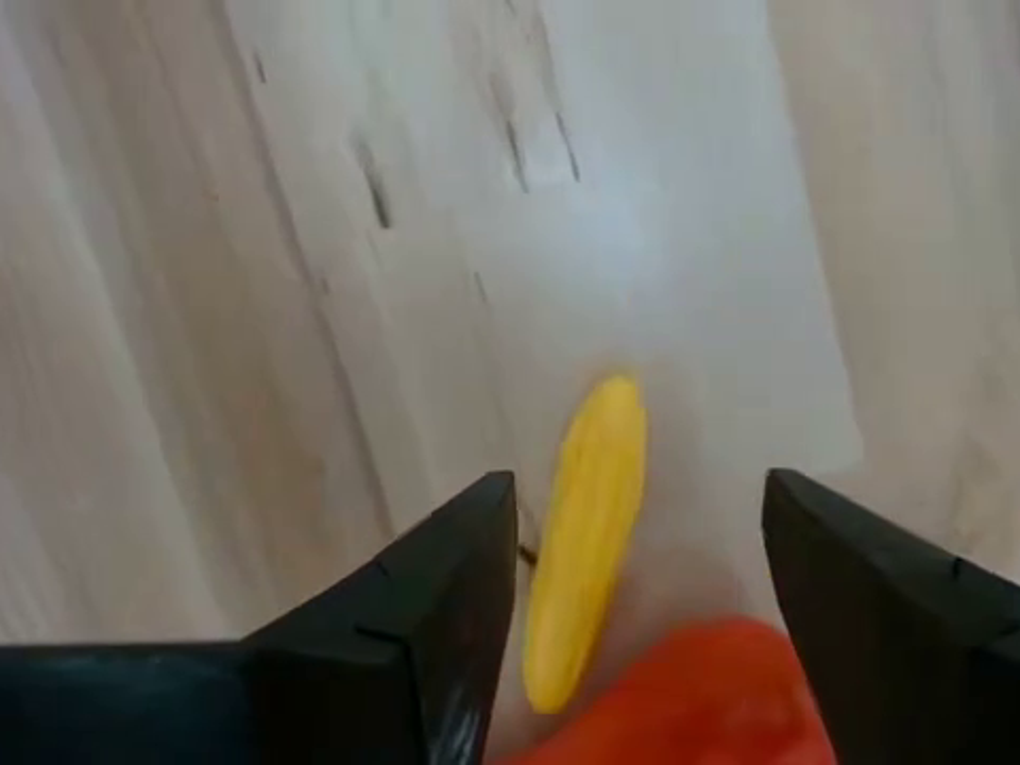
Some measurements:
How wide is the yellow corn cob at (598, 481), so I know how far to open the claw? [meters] It measures about 0.015m.
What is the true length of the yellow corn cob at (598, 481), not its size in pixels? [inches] That's around 2.6in.
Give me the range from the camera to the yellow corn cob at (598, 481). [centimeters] 12.7cm or so.
